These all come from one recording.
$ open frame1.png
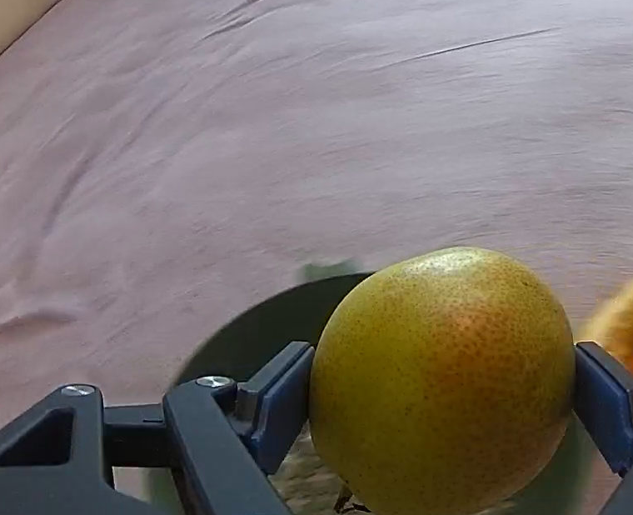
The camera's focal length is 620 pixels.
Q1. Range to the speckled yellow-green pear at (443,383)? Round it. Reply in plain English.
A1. From the lens, the speckled yellow-green pear at (443,383) is about 12 centimeters away.

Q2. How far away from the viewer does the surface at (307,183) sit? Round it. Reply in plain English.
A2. The depth of the surface at (307,183) is 54 centimeters.

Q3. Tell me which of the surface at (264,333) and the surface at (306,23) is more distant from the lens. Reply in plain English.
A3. Of the surface at (264,333) and the surface at (306,23), the one farther from the camera is the surface at (306,23).

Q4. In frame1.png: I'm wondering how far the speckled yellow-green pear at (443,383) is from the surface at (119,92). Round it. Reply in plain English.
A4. distance from the surface at (119,92) to the speckled yellow-green pear at (443,383) is roughly 80 centimeters

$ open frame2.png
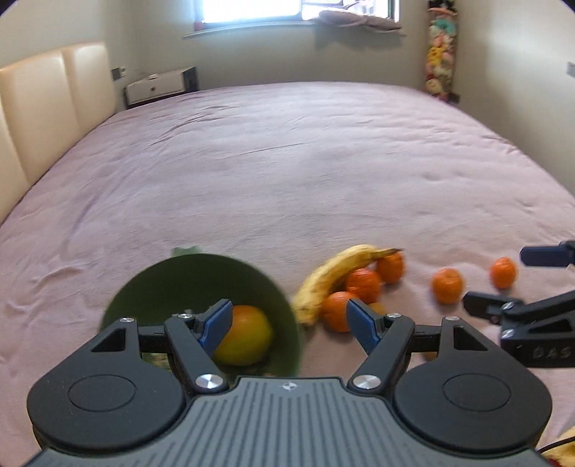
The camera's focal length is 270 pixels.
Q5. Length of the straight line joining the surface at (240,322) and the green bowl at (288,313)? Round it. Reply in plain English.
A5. The estimated distance from the green bowl at (288,313) to the surface at (240,322) is 5 centimeters.

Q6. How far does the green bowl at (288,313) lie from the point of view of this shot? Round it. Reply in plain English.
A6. The camera depth at the green bowl at (288,313) is 25 centimeters.

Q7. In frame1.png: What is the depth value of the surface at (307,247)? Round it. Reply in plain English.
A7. The depth of the surface at (307,247) is 48 centimeters.

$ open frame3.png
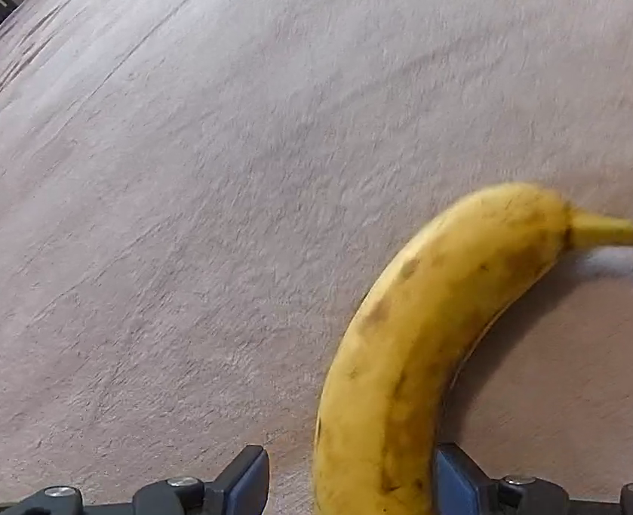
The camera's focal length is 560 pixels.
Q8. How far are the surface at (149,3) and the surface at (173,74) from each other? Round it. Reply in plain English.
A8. The 3D distance between the surface at (149,3) and the surface at (173,74) comes to 21 centimeters.

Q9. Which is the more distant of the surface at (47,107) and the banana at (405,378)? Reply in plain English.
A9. Of the two, the surface at (47,107) and the banana at (405,378), the farther is the surface at (47,107).

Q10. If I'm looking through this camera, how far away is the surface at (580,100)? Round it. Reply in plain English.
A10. The surface at (580,100) is at a depth of 20 centimeters.

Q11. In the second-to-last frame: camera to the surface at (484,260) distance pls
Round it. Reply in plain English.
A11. The camera is separated from the surface at (484,260) by 35 centimeters.

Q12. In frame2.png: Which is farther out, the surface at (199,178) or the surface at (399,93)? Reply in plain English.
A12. Ranking the surface at (199,178) and the surface at (399,93) by depth, the farther comes out as the surface at (399,93).

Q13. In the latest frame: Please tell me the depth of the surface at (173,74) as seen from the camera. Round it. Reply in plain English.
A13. The surface at (173,74) lies at roughly 41 centimeters from the camera.

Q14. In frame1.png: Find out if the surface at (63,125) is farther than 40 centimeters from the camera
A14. Yes

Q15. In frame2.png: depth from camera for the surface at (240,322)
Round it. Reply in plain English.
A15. Seen from the camera, the surface at (240,322) lies at a depth of 25 centimeters.

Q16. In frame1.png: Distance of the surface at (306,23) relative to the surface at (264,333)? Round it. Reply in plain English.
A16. Measured point to point, the surface at (264,333) and the surface at (306,23) are 62 centimeters apart.

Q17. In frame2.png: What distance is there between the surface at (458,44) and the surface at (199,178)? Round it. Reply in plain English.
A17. A straight line from the surface at (458,44) to the surface at (199,178) would be 256 centimeters long.

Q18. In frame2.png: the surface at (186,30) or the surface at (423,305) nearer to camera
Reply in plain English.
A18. Between the surface at (186,30) and the surface at (423,305), the one more in the foreground is the surface at (423,305).

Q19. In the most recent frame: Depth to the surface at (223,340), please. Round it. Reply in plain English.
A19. The distance from the camera to the surface at (223,340) is 24 centimeters.

